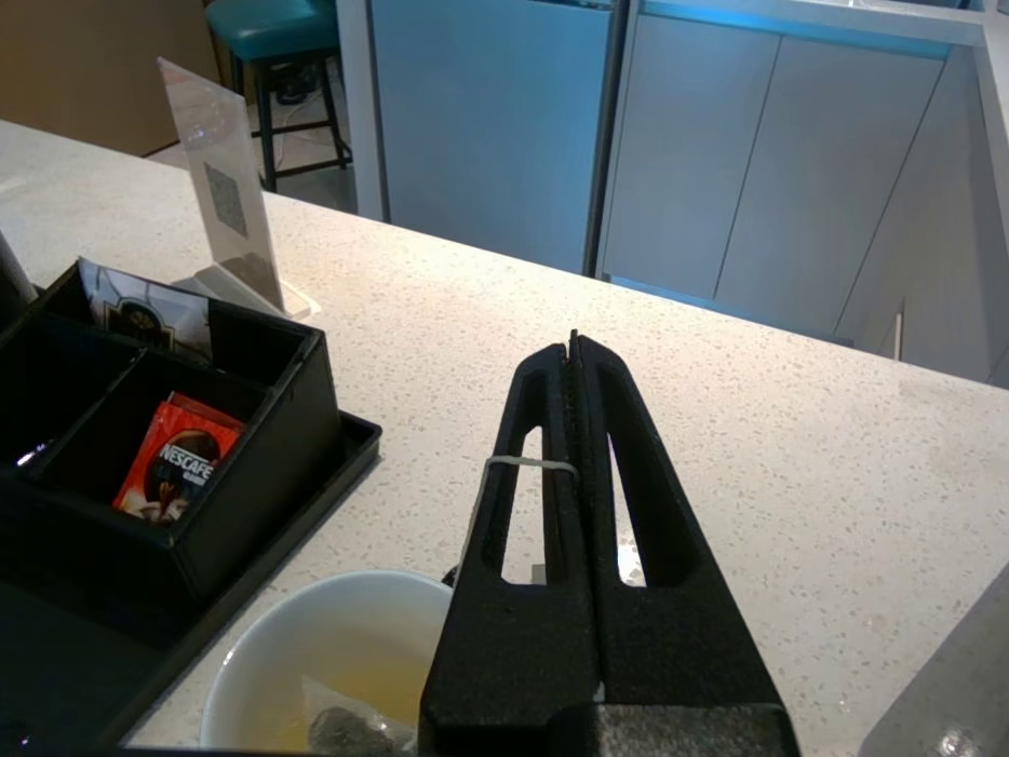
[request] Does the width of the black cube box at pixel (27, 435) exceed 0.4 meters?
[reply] no
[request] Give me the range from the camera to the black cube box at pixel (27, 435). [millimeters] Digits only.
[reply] 376
